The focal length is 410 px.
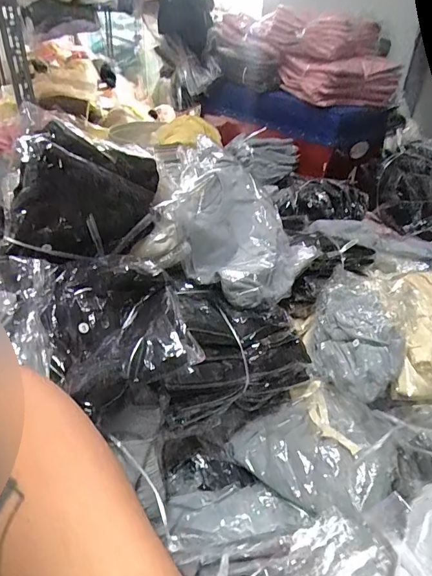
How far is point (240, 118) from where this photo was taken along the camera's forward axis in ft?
4.598

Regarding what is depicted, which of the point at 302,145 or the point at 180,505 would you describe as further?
the point at 302,145

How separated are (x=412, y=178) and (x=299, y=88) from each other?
0.391 meters

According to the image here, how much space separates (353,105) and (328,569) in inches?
43.75

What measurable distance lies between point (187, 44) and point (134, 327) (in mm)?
1041

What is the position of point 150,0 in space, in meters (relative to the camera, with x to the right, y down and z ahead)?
(-0.210, -0.917, 1.291)

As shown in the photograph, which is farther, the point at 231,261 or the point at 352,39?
the point at 352,39

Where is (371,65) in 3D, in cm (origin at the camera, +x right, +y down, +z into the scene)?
(41.2, -58.8, 105.9)

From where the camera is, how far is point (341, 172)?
1206 mm

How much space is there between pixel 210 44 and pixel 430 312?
3.448ft

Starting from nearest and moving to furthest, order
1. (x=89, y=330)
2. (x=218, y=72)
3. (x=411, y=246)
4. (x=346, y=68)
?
(x=89, y=330), (x=411, y=246), (x=346, y=68), (x=218, y=72)

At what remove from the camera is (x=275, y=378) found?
57.9 centimetres

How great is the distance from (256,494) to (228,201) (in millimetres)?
444

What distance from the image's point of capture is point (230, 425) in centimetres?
62.4

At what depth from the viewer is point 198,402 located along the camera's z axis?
52.1 centimetres

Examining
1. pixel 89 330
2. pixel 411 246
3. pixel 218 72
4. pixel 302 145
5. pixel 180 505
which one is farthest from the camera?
pixel 218 72

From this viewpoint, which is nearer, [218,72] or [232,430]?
[232,430]

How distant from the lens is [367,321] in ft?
1.986

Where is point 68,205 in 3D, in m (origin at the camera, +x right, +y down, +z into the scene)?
(-0.187, -0.105, 0.519)

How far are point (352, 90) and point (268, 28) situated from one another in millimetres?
289

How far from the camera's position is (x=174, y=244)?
677 millimetres

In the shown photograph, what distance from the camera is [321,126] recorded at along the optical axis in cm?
110.1

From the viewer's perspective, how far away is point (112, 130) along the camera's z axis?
4.732 ft
